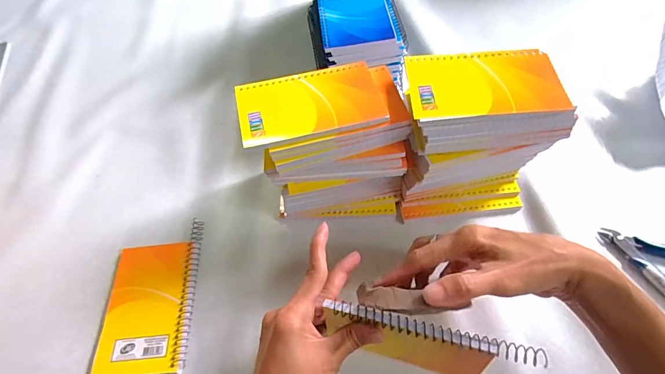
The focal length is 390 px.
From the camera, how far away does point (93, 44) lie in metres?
0.655

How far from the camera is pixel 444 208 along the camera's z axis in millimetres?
434

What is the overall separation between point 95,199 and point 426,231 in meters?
0.392

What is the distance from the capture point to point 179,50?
630mm

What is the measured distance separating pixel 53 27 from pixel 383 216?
686mm

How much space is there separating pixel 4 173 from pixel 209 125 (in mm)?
271

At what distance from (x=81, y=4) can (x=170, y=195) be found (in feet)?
1.653

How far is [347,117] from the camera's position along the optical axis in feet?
1.154

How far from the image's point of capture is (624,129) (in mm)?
486

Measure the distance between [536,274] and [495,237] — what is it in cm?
3.7

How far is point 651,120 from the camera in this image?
1.606 feet

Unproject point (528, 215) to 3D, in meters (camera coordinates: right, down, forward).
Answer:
(0.212, 0.031, 0.426)

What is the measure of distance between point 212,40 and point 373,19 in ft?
1.008

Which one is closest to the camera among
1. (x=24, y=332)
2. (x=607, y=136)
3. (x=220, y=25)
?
(x=24, y=332)

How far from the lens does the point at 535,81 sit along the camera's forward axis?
34.3cm

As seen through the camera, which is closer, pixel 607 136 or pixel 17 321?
pixel 17 321

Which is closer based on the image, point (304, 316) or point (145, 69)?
point (304, 316)

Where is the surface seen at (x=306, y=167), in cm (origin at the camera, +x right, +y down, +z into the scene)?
(-2.4, -1.9, 36.5)

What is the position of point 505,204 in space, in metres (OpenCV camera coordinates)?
(0.191, 0.019, 0.435)

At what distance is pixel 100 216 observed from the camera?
0.461m

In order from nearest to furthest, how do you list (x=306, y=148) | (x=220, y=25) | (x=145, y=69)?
1. (x=306, y=148)
2. (x=145, y=69)
3. (x=220, y=25)

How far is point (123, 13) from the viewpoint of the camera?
2.303 ft

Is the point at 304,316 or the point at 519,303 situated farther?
the point at 519,303
